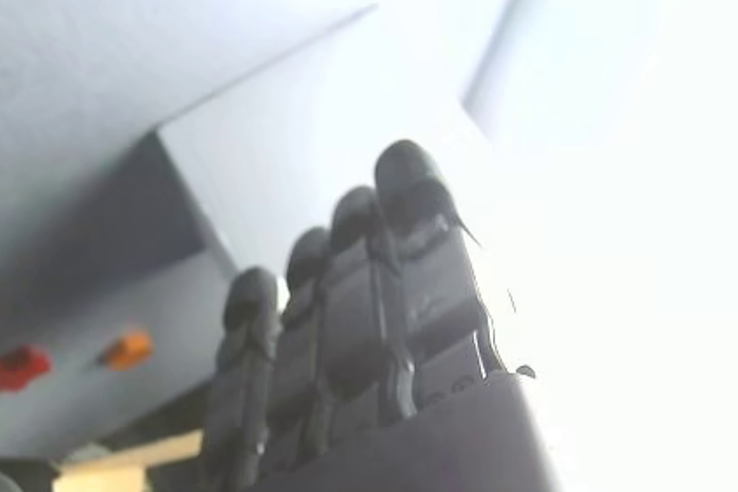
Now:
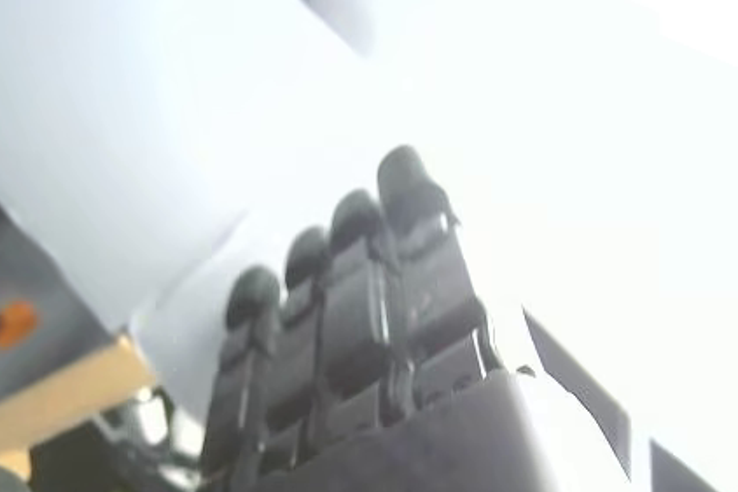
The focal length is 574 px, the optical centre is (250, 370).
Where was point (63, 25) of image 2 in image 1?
[315, 143]
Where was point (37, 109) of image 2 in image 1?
[284, 203]
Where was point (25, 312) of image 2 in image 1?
[143, 343]
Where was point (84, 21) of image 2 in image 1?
[332, 144]
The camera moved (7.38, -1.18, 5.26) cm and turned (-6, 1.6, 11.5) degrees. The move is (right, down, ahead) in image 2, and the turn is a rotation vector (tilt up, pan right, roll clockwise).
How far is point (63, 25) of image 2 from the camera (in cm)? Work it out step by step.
In image 1: (315, 143)
Lens distortion: small
Corrected for the turn = (315, 143) rotated by (6, -1.6, -11.5) degrees = (247, 64)
Parallax in x = 247 − 63 = 184 px
Pixels from centre = 247 − 250 = -3 px
Depth = (focal length × move right − pixels from centre × move ahead) ÷ parallax = (574 × 7.38 − (-3) × 5.26) ÷ 184 = (4236.12 − (-15.78)) ÷ 184 = 4251.9 ÷ 184 = 23.1 cm
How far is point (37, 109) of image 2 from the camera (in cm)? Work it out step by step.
In image 1: (284, 203)
Lens distortion: small
Corrected for the turn = (284, 203) rotated by (6, -1.6, -11.5) degrees = (228, 134)
Parallax in x = 228 − 37 = 191 px
Pixels from centre = 228 − 250 = -22 px
Depth = (focal length × move right − pixels from centre × move ahead) ÷ parallax = (574 × 7.38 − (-22) × 5.26) ÷ 191 = (4236.12 − (-115.72)) ÷ 191 = 4351.84 ÷ 191 = 22.8 cm
